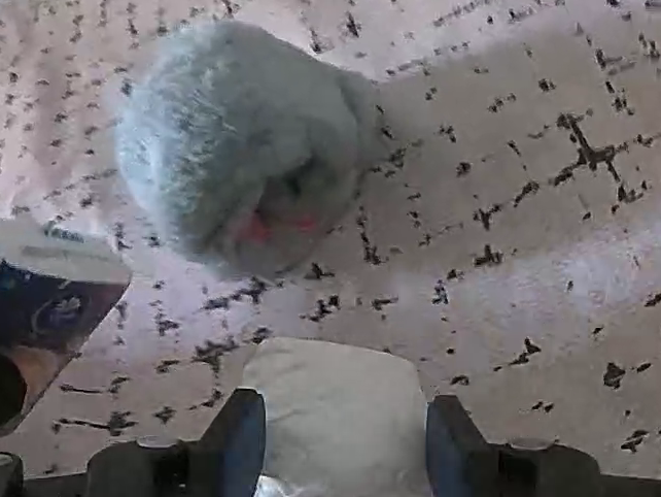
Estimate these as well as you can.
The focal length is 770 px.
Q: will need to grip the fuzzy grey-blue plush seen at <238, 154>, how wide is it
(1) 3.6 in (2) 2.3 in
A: 1
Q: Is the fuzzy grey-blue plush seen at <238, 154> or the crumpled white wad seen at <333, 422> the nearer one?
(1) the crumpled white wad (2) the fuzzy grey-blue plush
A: 1
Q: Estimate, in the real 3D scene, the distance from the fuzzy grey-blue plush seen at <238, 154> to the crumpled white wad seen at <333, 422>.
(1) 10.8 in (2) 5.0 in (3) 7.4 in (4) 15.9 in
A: 2
